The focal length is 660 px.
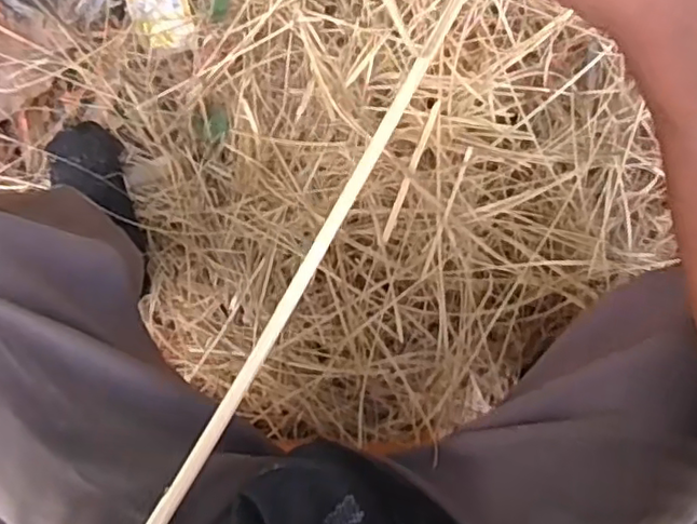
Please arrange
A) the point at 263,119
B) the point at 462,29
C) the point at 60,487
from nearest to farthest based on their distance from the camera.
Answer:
the point at 60,487, the point at 462,29, the point at 263,119

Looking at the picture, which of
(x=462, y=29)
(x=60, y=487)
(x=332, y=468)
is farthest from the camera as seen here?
(x=462, y=29)

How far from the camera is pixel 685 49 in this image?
0.381 meters

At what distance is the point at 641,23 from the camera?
381mm

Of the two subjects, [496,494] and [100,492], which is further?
[496,494]

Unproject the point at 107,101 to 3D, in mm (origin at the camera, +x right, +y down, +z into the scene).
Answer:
(-331, -222, 887)

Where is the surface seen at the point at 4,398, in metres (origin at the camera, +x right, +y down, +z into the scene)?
(-0.218, 0.085, 0.419)

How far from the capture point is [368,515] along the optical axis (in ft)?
1.617

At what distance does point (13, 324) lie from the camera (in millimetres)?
421

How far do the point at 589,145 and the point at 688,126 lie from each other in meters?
0.325

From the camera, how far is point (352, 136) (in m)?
0.776

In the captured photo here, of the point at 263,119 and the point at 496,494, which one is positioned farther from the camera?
the point at 263,119

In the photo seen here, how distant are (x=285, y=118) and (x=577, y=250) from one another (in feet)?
1.276

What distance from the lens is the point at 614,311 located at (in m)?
0.485

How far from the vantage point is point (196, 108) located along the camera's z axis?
0.873 metres

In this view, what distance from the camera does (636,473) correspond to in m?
0.453

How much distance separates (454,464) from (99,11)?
2.504 ft

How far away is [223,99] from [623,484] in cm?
66.0

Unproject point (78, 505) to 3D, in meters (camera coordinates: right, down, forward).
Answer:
(-0.181, 0.161, 0.448)

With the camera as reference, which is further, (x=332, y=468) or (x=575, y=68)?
(x=575, y=68)

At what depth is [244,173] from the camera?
83.6 cm

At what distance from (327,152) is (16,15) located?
50.1cm

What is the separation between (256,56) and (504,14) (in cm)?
31.9
